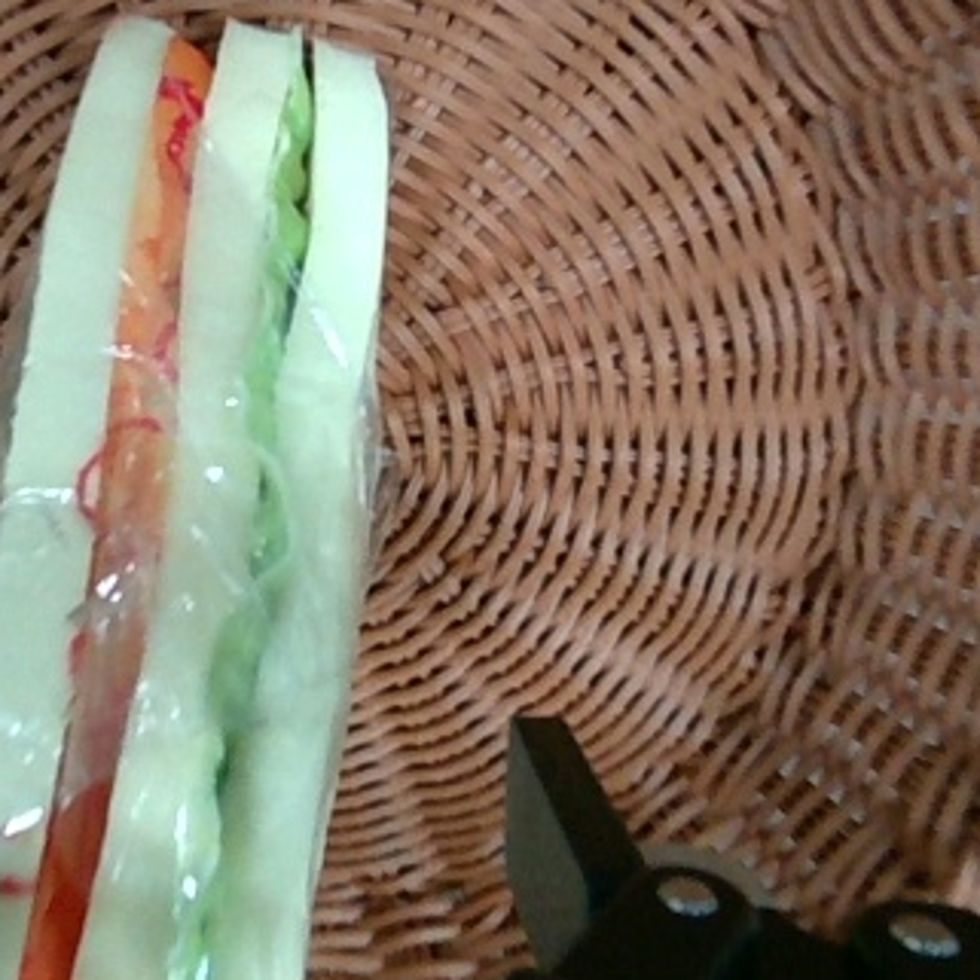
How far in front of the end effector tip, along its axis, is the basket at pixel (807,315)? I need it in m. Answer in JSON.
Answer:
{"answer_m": 0.061}
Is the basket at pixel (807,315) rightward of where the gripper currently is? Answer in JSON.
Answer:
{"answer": true}
